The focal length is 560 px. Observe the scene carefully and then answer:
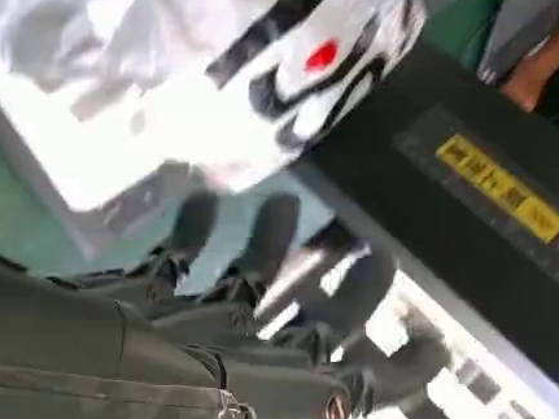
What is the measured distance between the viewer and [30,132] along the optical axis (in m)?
0.304

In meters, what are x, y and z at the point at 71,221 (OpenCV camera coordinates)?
(-0.138, 0.008, 0.381)

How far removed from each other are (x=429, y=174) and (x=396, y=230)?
0.054 metres

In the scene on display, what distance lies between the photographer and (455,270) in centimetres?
37.2

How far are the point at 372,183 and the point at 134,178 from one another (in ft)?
0.559

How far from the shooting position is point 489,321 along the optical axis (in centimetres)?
35.4

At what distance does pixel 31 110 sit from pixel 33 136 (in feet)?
0.062

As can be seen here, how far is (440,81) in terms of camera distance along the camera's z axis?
1.482 feet

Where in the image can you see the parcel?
[177,68]

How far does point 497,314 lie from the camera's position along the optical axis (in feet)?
1.166

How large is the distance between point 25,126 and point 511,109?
34.7 cm

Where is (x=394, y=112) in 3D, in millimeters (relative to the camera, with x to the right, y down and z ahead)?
(92, -77, 439)

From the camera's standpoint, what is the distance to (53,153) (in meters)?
0.326

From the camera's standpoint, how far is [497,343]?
35.3cm

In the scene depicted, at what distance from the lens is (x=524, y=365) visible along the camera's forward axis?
1.129 feet
